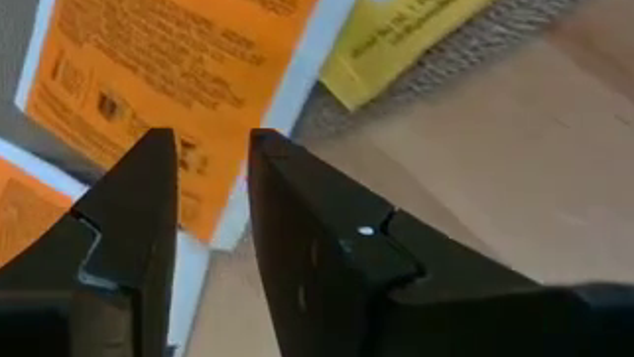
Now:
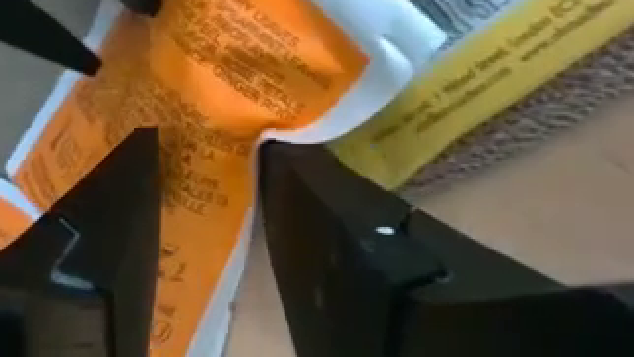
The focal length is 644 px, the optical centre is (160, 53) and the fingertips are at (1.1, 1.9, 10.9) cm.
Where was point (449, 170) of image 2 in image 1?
[424, 79]
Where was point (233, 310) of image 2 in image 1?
[213, 260]
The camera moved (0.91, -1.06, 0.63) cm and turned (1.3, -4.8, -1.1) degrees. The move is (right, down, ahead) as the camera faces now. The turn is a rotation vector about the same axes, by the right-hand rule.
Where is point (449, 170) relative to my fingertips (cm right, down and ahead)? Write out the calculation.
Same point in image 1: (424, 79)
Lens distortion: small
With the camera's turn undone = (424, 79) rotated by (-1.3, 4.8, 1.1) degrees = (489, 101)
Disparity in y = 101 - 170 = -69 px
Pixels from centre = 101 - 53 = 48 px
Depth = (focal length · move down - pixels from centre · move ahead) / disparity = (644 · (-1.06) - 48 · 0.63) / (-69) = (-682.64 - 30.24) / (-69) = -712.88 / (-69) = 10.3 cm
Right of the camera = (x - centre x) · depth / focal length = (449 - 160) · 10.3 / 644 = 4.6 cm
Down from the camera = (y - centre y) · depth / focal length = (170 - 53) · 10.3 / 644 = 1.9 cm
From the fingertips = (right, down, depth) - fingertips = (4.6, 1.9, 10.3) - (1.1, 1.9, 10.9) = (3.5, 0.0, -0.6) cm
Between the fingers? maybe
